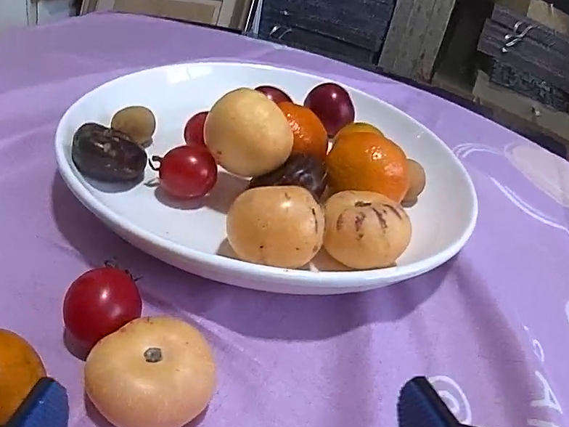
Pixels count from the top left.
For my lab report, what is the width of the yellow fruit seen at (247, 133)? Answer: I'd put it at 0.040 meters.
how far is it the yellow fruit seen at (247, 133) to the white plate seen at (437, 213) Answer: Around 0.127 meters, point to point.
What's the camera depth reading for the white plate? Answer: It's roughly 0.247 meters from the lens.
